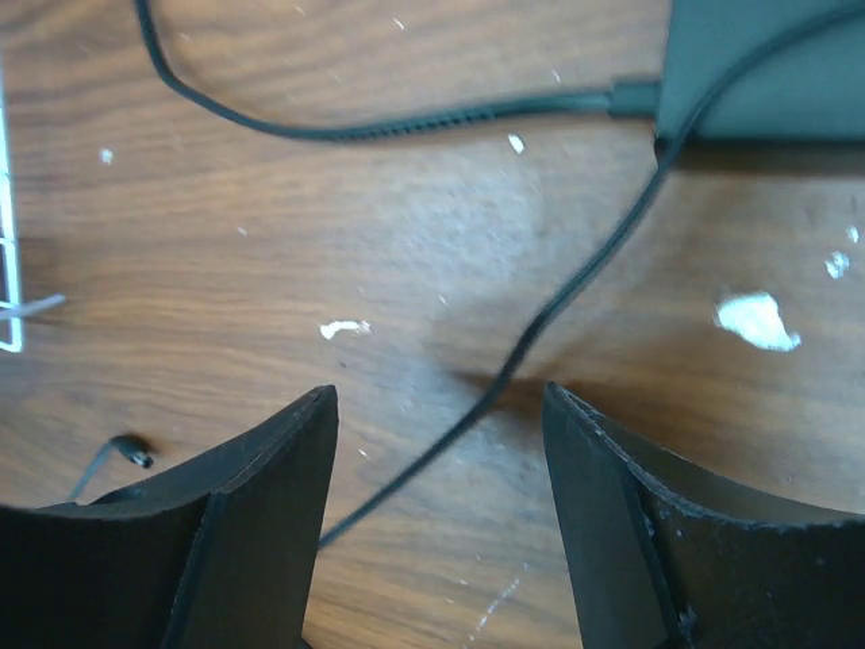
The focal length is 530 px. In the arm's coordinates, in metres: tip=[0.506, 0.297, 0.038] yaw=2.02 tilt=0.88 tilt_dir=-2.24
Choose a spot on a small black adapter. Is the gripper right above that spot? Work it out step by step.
Small black adapter: at (771, 68)
Going straight down, the gripper lands at: (467, 384)
Offset right in the image ≈ 0.075 m
Offset up in the image ≈ 0.069 m
Image right, in the arm's axes = (cos(yaw), sin(yaw)) = (cos(2.02), sin(2.02)) = (-0.434, 0.901)
Image up, in the arm's axes = (-sin(yaw), cos(yaw)) = (-0.901, -0.434)
Move = offset right · image right + offset up · image up = 0.075 · (-0.434, 0.901) + 0.069 · (-0.901, -0.434) = (-0.095, 0.038) m
Target = tip + move = (0.506, 0.297) + (-0.095, 0.038) = (0.411, 0.335) m
Length of the move = √((-0.095)² + 0.038²) = 0.102 m
Lined up (within 0.02 m)? 0.102 ≥ 0.02, so no
